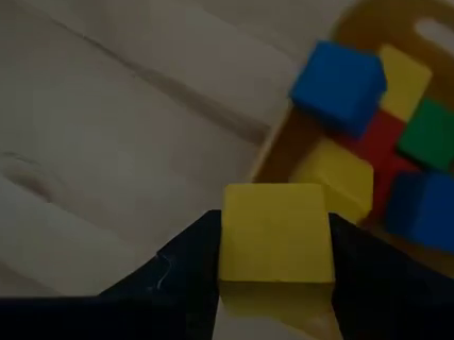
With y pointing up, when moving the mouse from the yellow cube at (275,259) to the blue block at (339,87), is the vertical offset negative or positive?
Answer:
positive
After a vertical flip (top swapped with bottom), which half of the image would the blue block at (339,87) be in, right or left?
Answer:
right
